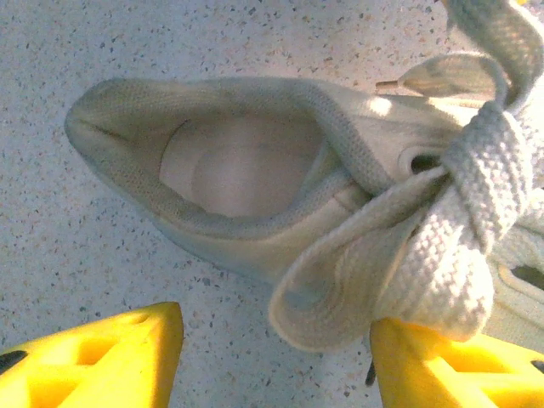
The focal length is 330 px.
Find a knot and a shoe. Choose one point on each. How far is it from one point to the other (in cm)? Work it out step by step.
Knot: at (488, 165), depth ~ 6.6 cm
Shoe: at (333, 193), depth ~ 8.3 cm
Offset across the image ~ 2.9 cm
Depth offset = 8.3 - 6.6 = 1.7 cm
Total distance = sqrt(offset across the image**2 + depth offset**2) = sqrt(2.9**2 + 1.7**2) = 3.4 cm
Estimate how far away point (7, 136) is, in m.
0.235
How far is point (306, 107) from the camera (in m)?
0.089
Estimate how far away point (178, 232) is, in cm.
10.2
